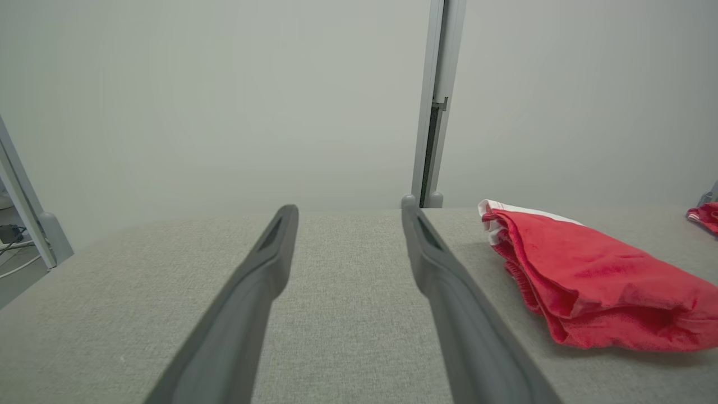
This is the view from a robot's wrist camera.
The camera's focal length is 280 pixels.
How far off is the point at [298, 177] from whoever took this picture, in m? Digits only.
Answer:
0.759
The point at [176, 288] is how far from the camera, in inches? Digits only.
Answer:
11.1
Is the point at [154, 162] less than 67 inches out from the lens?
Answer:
yep
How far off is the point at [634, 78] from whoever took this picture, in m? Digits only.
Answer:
0.703
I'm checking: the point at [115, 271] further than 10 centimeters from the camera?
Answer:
yep
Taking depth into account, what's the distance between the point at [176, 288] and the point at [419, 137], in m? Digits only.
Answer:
0.649
